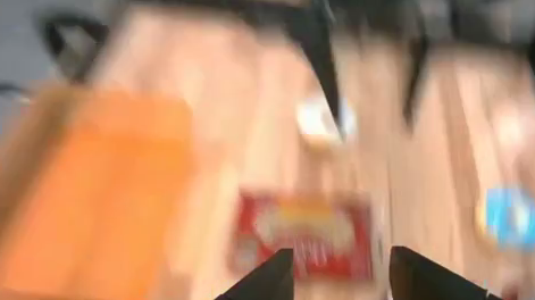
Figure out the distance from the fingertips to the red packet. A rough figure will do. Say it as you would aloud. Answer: three hundred twenty-seven millimetres
